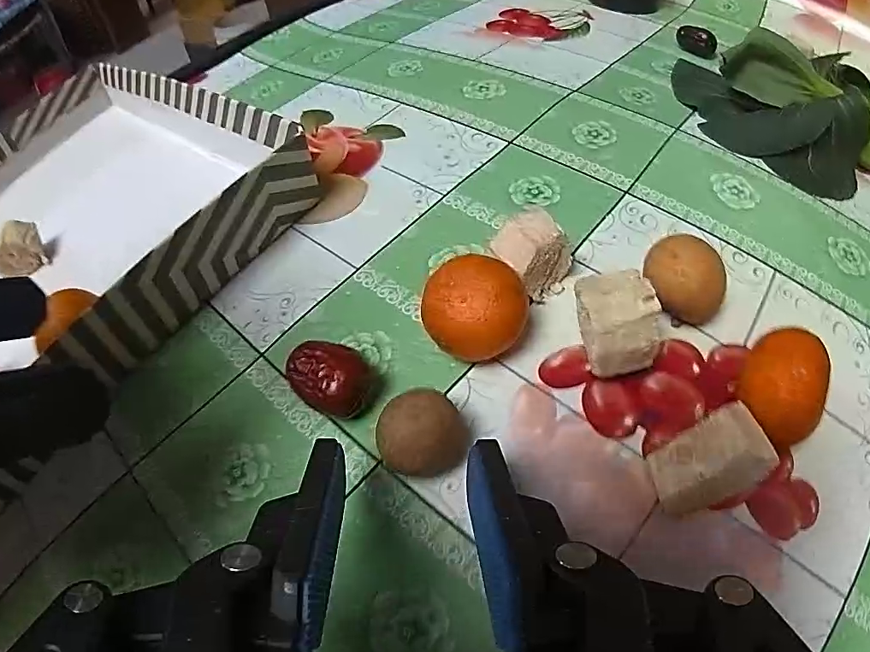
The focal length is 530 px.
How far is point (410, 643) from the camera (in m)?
0.11
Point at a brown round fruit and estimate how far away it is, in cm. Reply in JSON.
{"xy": [421, 431], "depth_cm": 12.7}
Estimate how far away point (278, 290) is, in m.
0.19
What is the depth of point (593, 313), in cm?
13.0
